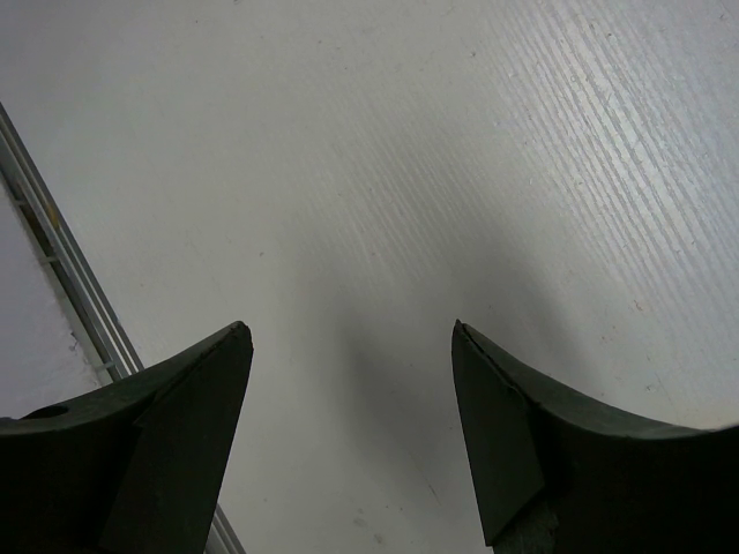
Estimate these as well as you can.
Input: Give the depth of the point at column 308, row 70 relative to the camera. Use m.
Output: 0.246 m
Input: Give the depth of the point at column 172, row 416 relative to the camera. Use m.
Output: 0.091 m
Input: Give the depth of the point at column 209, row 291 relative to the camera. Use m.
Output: 0.294 m
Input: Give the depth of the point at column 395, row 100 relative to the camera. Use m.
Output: 0.232 m
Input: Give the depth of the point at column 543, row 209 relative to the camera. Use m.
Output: 0.216 m
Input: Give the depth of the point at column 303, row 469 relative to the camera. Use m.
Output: 0.290 m
